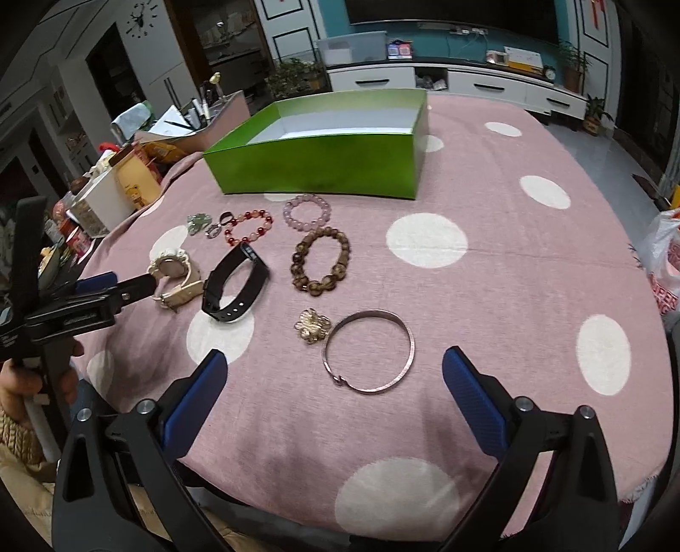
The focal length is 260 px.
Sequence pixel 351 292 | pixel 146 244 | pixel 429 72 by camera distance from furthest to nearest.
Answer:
1. pixel 429 72
2. pixel 146 244
3. pixel 351 292

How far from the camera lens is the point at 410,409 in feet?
0.460

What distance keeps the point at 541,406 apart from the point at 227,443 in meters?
0.213

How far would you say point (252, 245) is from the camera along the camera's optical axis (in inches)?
10.37

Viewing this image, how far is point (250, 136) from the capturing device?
372 mm

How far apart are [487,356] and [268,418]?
151 millimetres

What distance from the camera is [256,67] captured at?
2755mm

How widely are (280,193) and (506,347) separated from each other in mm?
295

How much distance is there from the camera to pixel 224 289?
0.762ft

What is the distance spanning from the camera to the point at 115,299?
0.135 meters

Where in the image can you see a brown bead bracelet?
(321, 261)

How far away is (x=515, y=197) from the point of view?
0.762ft

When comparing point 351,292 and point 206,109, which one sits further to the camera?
point 206,109

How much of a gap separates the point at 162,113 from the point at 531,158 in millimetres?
3445

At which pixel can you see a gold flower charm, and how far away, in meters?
(313,326), 0.177 meters

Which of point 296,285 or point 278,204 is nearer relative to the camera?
point 296,285

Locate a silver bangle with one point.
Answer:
[370, 350]

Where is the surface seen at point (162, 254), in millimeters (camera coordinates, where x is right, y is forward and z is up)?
(-180, 227, 22)

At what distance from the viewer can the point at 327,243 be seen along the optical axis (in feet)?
0.791

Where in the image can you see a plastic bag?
[663, 263]

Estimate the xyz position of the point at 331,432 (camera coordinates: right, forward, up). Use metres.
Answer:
(-0.003, 0.141, -0.097)
